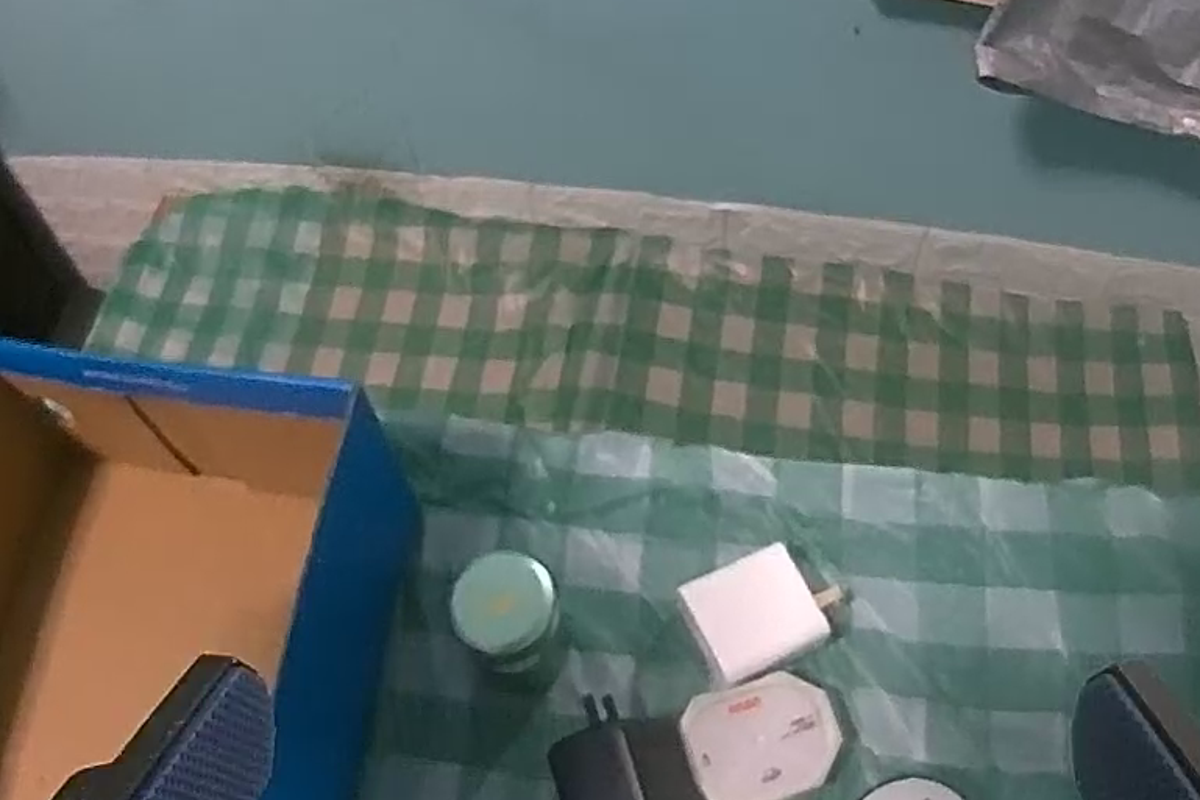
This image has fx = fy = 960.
Question: Looking at the gripper camera image, is the white charger cube near column 745, row 610 wider than 8 cm?
Answer: No

Question: If you start at the white charger cube near column 745, row 610 and move toward the open blue cardboard box near column 314, row 732 in the picture, do you go down or up?
Answer: down

Question: In the camera's frame, what displacement brings the teal jar near column 507, row 615 to where the open blue cardboard box near column 314, row 732 is? Give left/right, up/down and forward/back. Use cm.
Answer: 7.0 left, then 4.1 down, then 3.4 back

Question: The open blue cardboard box near column 314, row 732 stays where it is. Does the white charger cube near column 745, row 610 need to be moved left or right to reach it?
Answer: left

